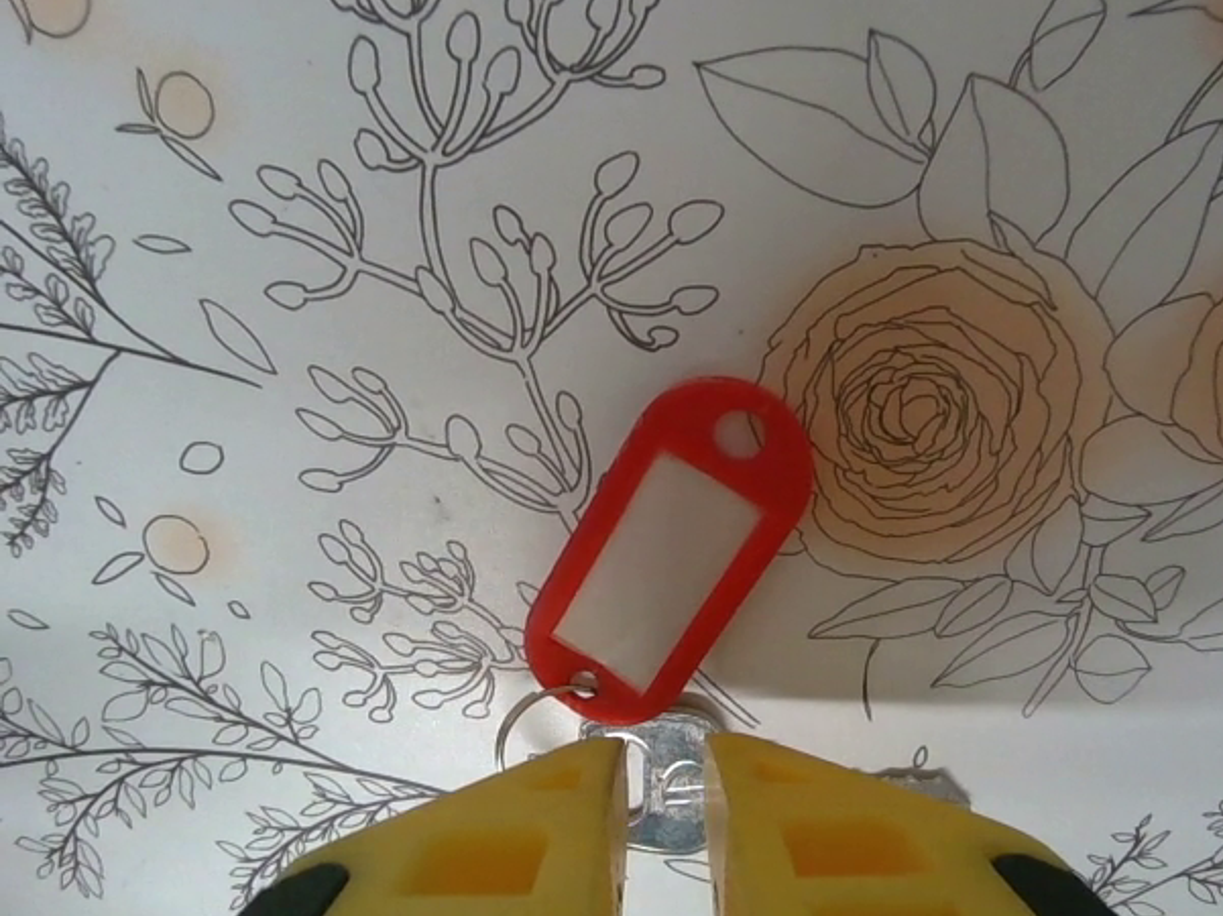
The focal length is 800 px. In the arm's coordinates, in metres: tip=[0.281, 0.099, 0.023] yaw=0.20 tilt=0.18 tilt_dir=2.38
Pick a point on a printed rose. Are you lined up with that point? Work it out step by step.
Printed rose: pixel (926, 418)
Going straight down, the gripper lands at: (674, 715)
Error right in the image ≈ 0.029 m
Error up in the image ≈ 0.040 m
Image right, in the arm's axes = (cos(yaw), sin(yaw)) = (cos(0.20), sin(0.20)) = (0.980, 0.199)
Image up, in the arm's axes = (-sin(yaw), cos(yaw)) = (-0.199, 0.980)
Move = error right × image right + error up × image up = 0.029 × (0.980, 0.199) + 0.040 × (-0.199, 0.980) = (0.020, 0.045) m
Goal = tip + move = (0.281, 0.099) + (0.020, 0.045) = (0.301, 0.144) m
Distance to move = √(0.020² + 0.045²) = 0.049 m
Lined up (within 0.02 m)? 0.049 ≥ 0.02, so no
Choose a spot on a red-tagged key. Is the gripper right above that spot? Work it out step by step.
Red-tagged key: pixel (656, 790)
Going straight down, the gripper lands at: (674, 715)
Error right in the image ≈ -0.003 m
Error up in the image ≈ -0.014 m
Image right, in the arm's axes = (cos(yaw), sin(yaw)) = (cos(0.20), sin(0.20)) = (0.980, 0.199)
Image up, in the arm's axes = (-sin(yaw), cos(yaw)) = (-0.199, 0.980)
Move = error right × image right + error up × image up = -0.003 × (0.980, 0.199) + (-0.014) × (-0.199, 0.980) = (0.000, -0.014) m
Goal = tip + move = (0.281, 0.099) + (0.000, -0.014) = (0.281, 0.085) m
Distance to move = √(0.000² + (-0.014)²) = 0.014 m
Lined up (within 0.02 m)? 0.014 < 0.02, so yes
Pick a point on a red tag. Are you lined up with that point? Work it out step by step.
Red tag: pixel (662, 552)
Going straight down, the gripper lands at: (674, 715)
Error right in the image ≈ -0.001 m
Error up in the image ≈ 0.024 m
Image right, in the arm's axes = (cos(yaw), sin(yaw)) = (cos(0.20), sin(0.20)) = (0.980, 0.199)
Image up, in the arm's axes = (-sin(yaw), cos(yaw)) = (-0.199, 0.980)
Move = error right × image right + error up × image up = -0.001 × (0.980, 0.199) + 0.024 × (-0.199, 0.980) = (-0.006, 0.023) m
Goal = tip + move = (0.281, 0.099) + (-0.006, 0.023) = (0.275, 0.122) m
Distance to move = √((-0.006)² + 0.023²) = 0.024 m
Lined up (within 0.02 m)? 0.024 ≥ 0.02, so no
